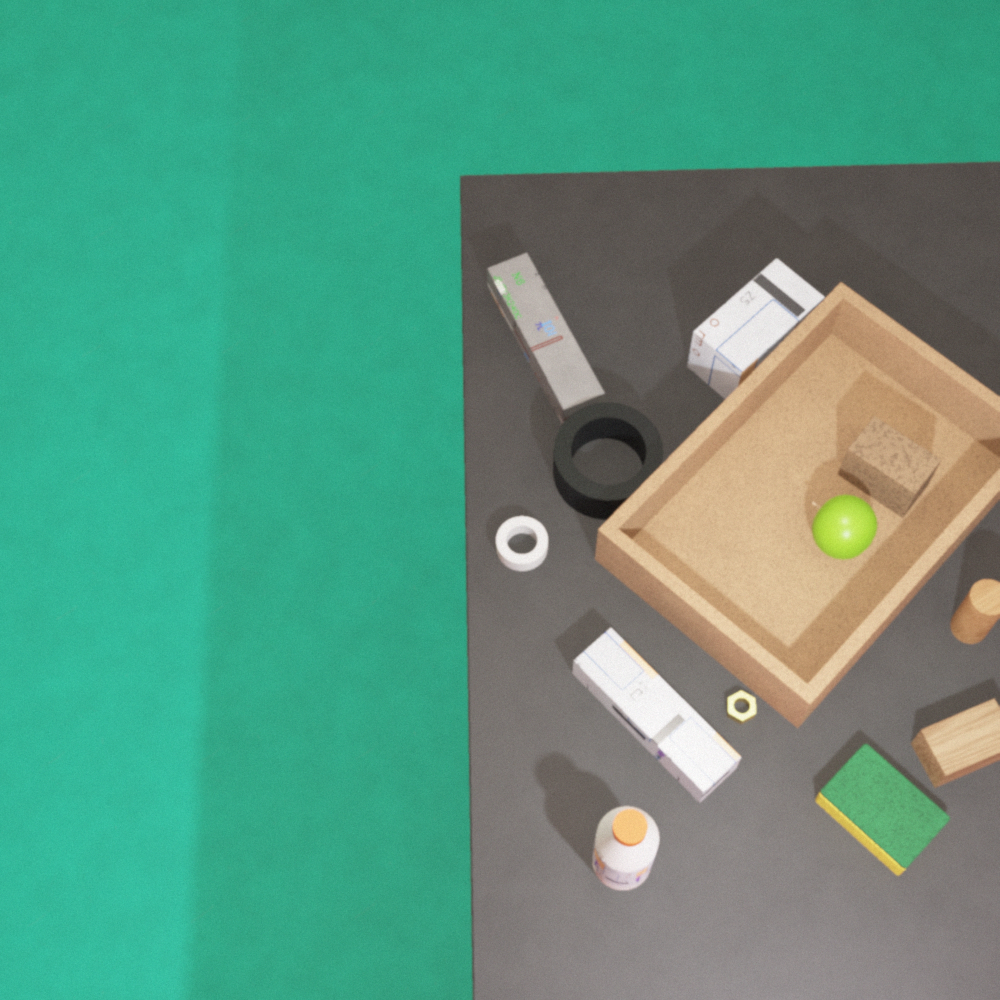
[request] Please determine how far apart the box at column 750, row 327 and the bottle at column 625, row 848 are. I need it in centimetres. A rough figure will do. Just the number.
[reply] 56
[request] How far is the box at column 750, row 327 from me, looking through this camera? I need it in centimetres. A rough figure will do. Just the number.
[reply] 169
[request] Distance of the point at column 960, row 531 relative to the point at column 374, row 473? I need it in centimetres. A rough figure will do. Just the number.
[reply] 106
